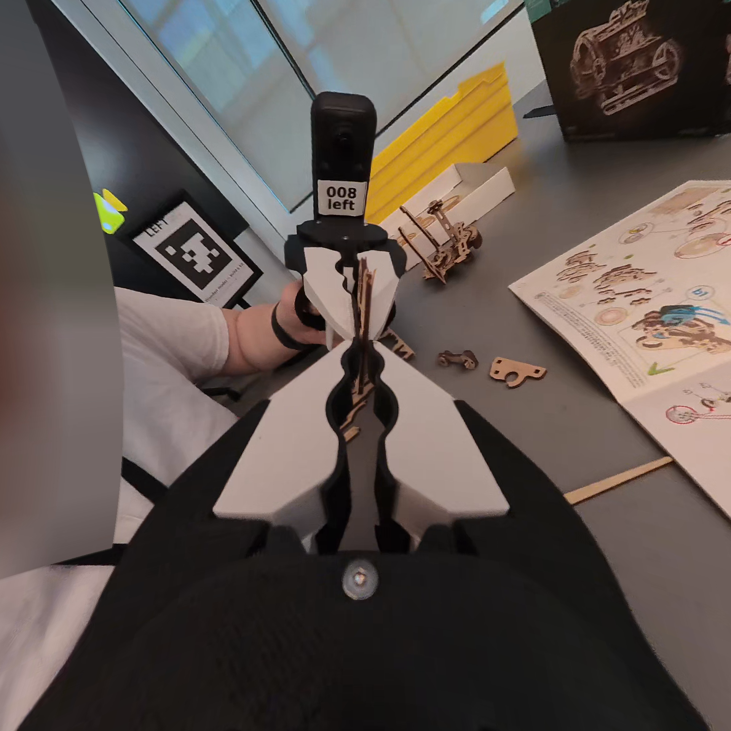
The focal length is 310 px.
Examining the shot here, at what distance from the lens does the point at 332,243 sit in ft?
0.76

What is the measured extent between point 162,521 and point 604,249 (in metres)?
0.30

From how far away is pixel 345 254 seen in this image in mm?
237

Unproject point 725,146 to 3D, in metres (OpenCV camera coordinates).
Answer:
(0.272, -0.165, 0.232)

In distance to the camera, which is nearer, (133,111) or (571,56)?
(571,56)

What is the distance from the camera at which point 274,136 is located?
8.068ft

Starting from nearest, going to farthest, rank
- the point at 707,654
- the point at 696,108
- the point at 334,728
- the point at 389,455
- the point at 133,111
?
the point at 334,728 → the point at 389,455 → the point at 707,654 → the point at 696,108 → the point at 133,111

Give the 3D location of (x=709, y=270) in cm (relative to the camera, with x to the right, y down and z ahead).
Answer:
(18.3, -5.0, 16.3)

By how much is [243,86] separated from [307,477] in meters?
3.18

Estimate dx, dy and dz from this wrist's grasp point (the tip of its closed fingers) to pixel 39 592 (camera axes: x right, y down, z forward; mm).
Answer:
(-212, 162, 47)

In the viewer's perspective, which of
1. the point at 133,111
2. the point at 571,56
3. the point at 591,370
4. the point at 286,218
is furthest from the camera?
the point at 286,218

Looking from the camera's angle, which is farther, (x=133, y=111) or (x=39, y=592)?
(x=133, y=111)

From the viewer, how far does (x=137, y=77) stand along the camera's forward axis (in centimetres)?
210.5

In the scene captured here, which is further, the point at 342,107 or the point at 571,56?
the point at 571,56

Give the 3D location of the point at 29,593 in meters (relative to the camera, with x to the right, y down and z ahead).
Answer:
(-0.217, 0.147, 0.198)

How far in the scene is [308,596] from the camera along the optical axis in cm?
4.8

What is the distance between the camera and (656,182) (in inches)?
9.90

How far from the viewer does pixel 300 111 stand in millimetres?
2386

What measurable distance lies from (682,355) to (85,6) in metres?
3.44

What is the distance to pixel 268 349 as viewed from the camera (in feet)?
1.37

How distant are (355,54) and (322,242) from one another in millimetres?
2953

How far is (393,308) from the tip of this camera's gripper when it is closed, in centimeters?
11.4

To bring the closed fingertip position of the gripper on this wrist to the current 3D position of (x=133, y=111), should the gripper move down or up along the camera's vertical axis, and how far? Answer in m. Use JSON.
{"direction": "up", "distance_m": 0.958}

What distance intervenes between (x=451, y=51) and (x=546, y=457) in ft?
10.51

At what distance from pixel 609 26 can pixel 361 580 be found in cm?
43.7

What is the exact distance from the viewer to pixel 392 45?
7.288ft

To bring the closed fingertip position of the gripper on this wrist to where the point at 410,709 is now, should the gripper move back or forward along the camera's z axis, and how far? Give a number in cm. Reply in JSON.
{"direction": "back", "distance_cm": 11.5}
